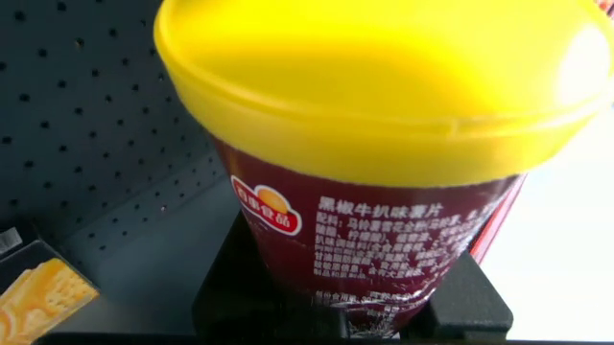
Which of point x=316, y=305 and point x=167, y=149 is at the front, depth-wise? Use a full sentence.
Of point x=316, y=305 and point x=167, y=149, the one in front from the camera's view is point x=316, y=305.
Which of the can @ x=373, y=239 and point x=34, y=38 is at the front, depth-wise? Use a full sentence.
Of the can @ x=373, y=239 and point x=34, y=38, the one in front from the camera's view is the can @ x=373, y=239.
Which of point x=72, y=213 and point x=87, y=55 is at the front, depth-wise? Use a full sentence.
Of point x=72, y=213 and point x=87, y=55, the one in front from the camera's view is point x=87, y=55.
